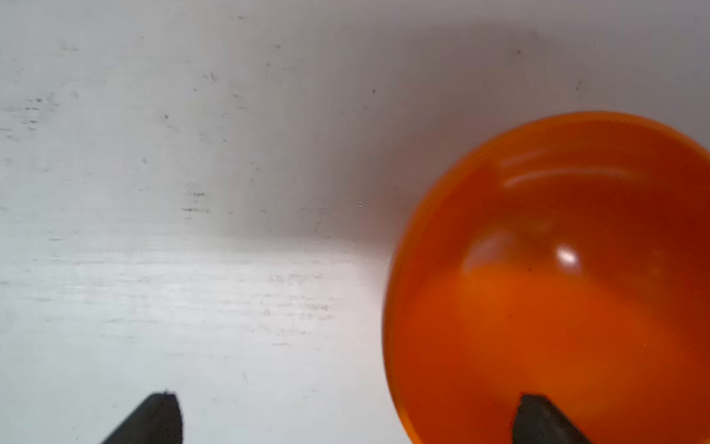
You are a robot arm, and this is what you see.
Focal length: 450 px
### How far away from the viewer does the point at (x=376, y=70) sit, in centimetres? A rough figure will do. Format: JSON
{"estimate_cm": 16}

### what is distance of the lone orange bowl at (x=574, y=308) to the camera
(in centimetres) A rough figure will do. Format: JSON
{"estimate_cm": 17}

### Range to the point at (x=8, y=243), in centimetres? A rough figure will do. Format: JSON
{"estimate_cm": 16}

